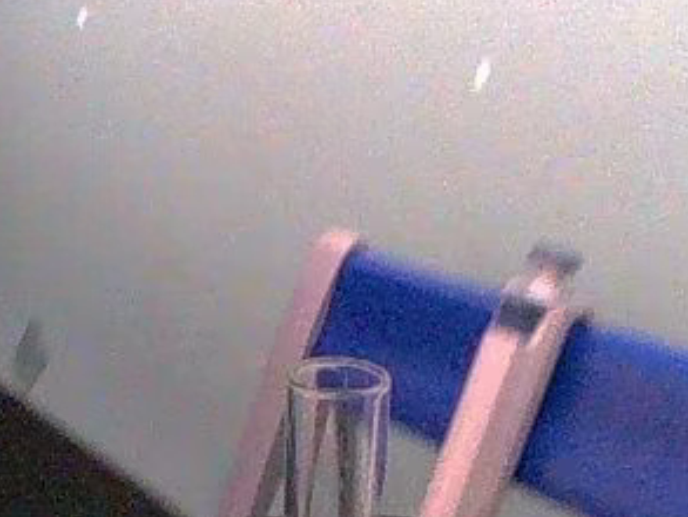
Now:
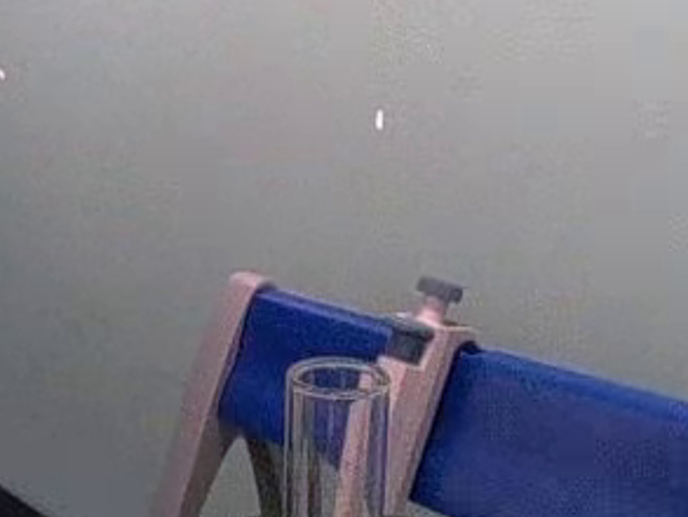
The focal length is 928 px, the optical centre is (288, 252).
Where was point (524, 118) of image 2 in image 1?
[643, 74]
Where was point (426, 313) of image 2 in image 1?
[540, 283]
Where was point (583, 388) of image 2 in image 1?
out of view
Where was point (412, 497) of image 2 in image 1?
[514, 478]
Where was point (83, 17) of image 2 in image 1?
out of view
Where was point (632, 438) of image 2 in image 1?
out of view
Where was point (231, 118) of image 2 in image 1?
[319, 69]
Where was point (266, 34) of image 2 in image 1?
out of view
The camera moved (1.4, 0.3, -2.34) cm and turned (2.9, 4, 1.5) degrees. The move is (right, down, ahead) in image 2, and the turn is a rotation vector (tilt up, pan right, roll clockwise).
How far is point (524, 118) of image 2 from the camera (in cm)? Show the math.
Match in image 1: (643, 74)
Lens distortion: small
Without the rotation = (643, 74) rotated by (-2.9, -4, -1.5) degrees = (564, 118)
Parallax in x = 564 - 524 = 40 px
Pixels from centre = 564 - 288 = 276 px
Depth = (focal length * move right - pixels from centre * move ahead) / parallax = (928 * 1.4 - 276 * (-2.34)) / 40 = (1299.2 - (-645.84)) / 40 = 1945.04 / 40 = 48.6 cm
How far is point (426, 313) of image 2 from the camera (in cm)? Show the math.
Match in image 1: (540, 283)
Lens distortion: small
Without the rotation = (540, 283) rotated by (-2.9, -4, -1.5) degrees = (474, 324)
Parallax in x = 474 - 426 = 48 px
Pixels from centre = 474 - 288 = 186 px
Depth = (focal length * move right - pixels from centre * move ahead) / parallax = (928 * 1.4 - 186 * (-2.34)) / 48 = (1299.2 - (-435.24)) / 48 = 1734.44 / 48 = 36.1 cm
